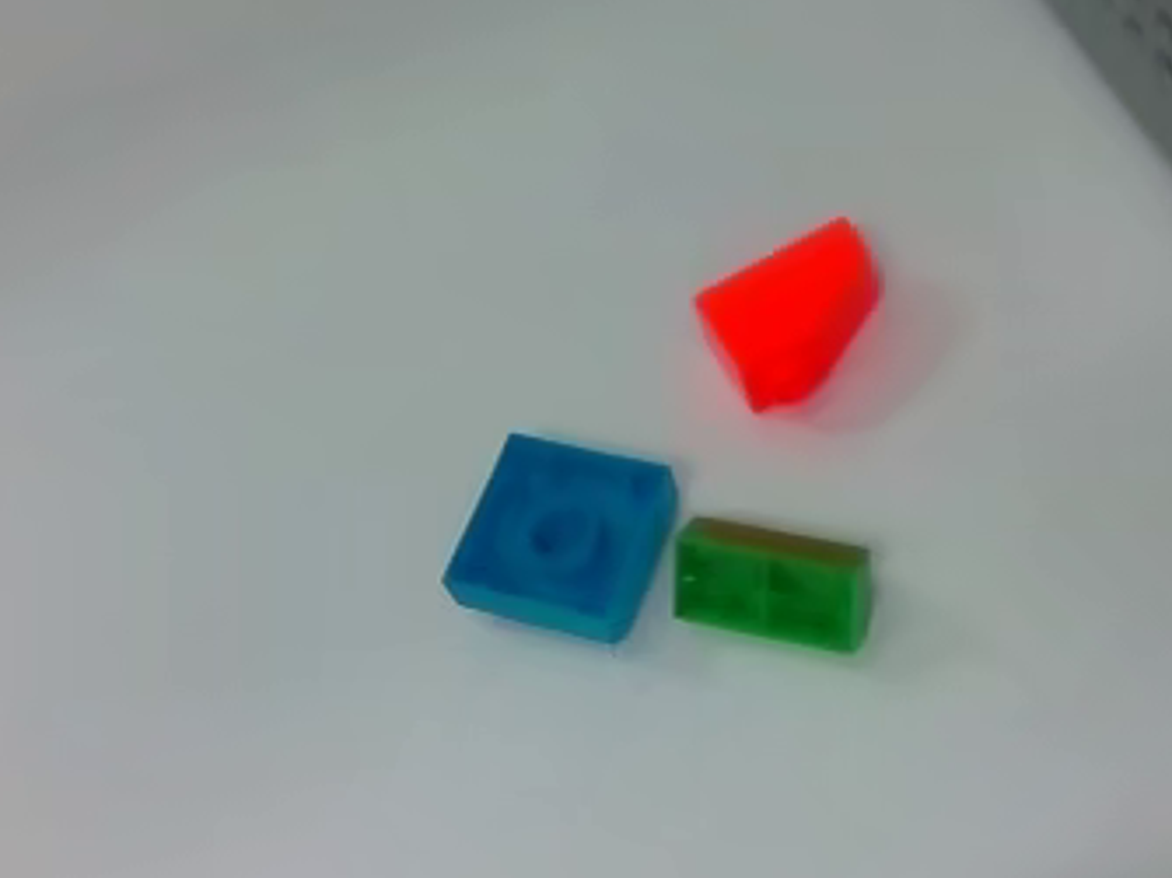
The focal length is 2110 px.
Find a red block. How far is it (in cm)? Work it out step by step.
Location: (785, 316)
Edges: (726, 360), (877, 278)
Apparent span = √((877 - 726)² + (360 - 278)²) = 172 px
Real span ≈ 3.2 cm
Depth = focal length · real span / apparent span = 2110 · 3.2 / 172 = 39.3 cm
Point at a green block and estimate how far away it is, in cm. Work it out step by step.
Location: (746, 578)
Edges: (676, 566), (868, 603)
Apparent span = √((868 - 676)² + (603 - 566)²) = 196 px
Real span ≈ 3.3 cm
Depth = focal length · real span / apparent span = 2110 · 3.3 / 196 = 35.5 cm
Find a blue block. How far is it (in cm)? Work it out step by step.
Location: (568, 526)
Edges: (474, 511), (656, 560)
Apparent span = √((656 - 474)² + (560 - 511)²) = 188 px
Real span ≈ 3.4 cm
Depth = focal length · real span / apparent span = 2110 · 3.4 / 188 = 38.2 cm
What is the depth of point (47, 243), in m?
0.449
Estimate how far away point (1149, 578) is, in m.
0.343
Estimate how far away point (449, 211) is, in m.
0.424
